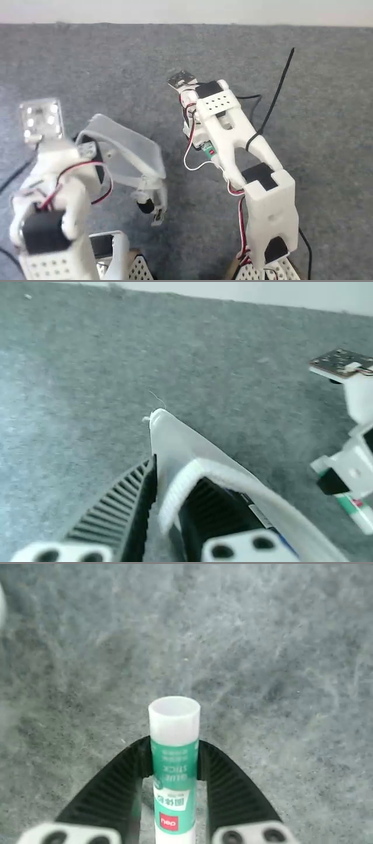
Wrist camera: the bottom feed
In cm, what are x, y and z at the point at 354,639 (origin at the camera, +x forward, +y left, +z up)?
(14.2, -8.7, 3.5)

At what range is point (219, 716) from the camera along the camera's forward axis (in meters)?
0.152

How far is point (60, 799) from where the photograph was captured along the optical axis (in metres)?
0.174

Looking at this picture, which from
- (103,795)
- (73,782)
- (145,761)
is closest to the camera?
(103,795)

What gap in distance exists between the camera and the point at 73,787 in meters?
0.171

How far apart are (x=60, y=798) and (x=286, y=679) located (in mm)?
160

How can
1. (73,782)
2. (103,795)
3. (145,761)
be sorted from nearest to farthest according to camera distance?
(103,795) < (145,761) < (73,782)

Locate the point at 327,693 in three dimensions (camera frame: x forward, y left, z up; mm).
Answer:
(148, -76, 6)

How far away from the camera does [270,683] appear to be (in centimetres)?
14.5

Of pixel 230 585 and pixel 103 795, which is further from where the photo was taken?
pixel 230 585

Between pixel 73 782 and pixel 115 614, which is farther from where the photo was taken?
pixel 73 782

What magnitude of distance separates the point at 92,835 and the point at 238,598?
11.8 centimetres

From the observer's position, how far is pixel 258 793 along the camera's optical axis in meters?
0.095

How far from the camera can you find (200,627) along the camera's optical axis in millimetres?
135

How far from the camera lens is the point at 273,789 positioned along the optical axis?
17.0 centimetres

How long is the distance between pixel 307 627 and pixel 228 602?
0.144 feet

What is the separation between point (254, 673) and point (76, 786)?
132 mm

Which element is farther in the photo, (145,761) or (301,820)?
(301,820)

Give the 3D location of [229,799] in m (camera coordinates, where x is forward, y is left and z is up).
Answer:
(0.094, -0.013, -0.034)

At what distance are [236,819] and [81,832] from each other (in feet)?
0.153

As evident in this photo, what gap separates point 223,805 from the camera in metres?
0.092

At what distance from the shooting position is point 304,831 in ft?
0.598
